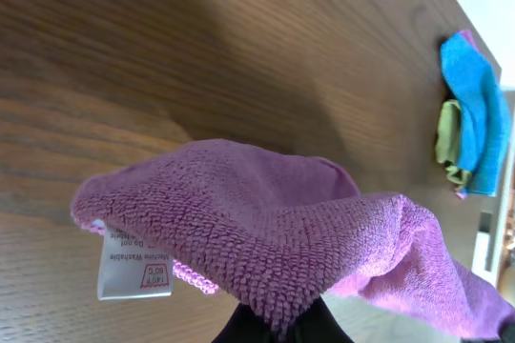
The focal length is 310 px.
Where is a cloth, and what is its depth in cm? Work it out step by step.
Location: (469, 76)
Edges: (468, 41), (492, 195)
Size in the image = sqrt((492 - 468)^2 + (195 - 41)^2) = 156 px
Actual size ≈ 26.2 cm
Distance from the camera = focal length * actual size / size in the image = 310 * 26.2 / 156 = 52.1 cm
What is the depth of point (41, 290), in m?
0.16
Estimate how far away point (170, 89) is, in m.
0.19
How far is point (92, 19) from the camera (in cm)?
16.0
